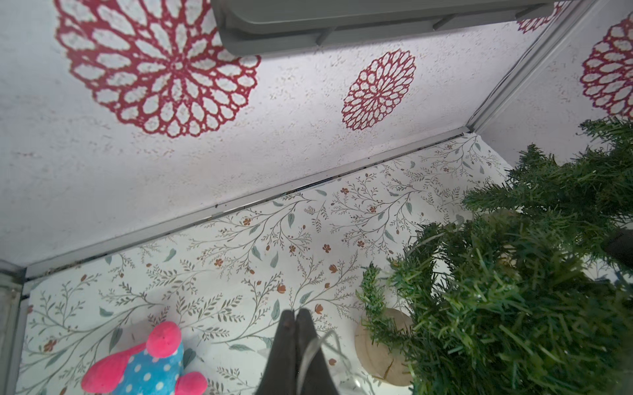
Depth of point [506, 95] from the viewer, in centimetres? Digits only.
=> 60.0
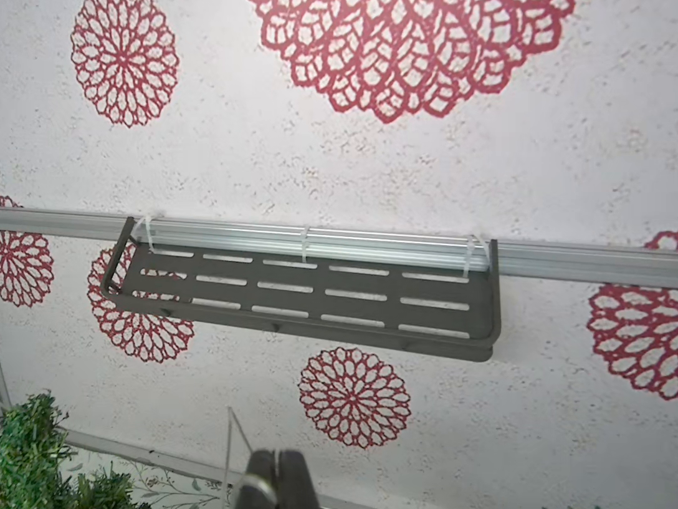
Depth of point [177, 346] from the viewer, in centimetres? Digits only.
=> 68.5
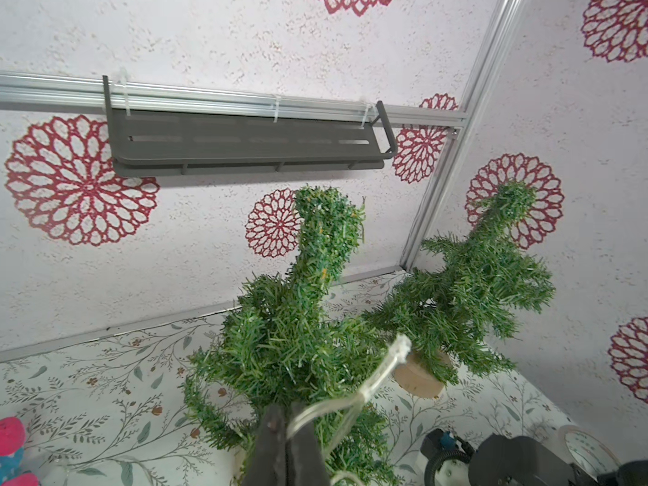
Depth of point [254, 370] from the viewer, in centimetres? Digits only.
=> 27.9
